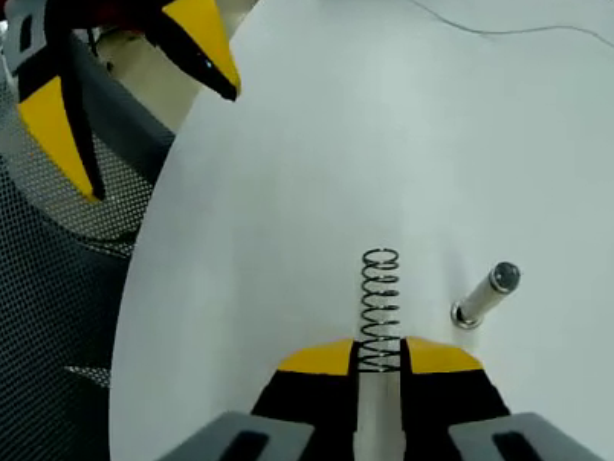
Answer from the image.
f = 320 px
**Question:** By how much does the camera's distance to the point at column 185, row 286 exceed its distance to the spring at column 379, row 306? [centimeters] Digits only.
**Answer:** 2.6

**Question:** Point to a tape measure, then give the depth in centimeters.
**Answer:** No tape measure visible

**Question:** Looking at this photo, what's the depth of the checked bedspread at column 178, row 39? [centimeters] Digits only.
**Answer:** Checked bedspread not found

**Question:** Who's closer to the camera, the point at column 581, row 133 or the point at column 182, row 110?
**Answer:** point at column 581, row 133

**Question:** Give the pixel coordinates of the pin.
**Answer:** column 487, row 295

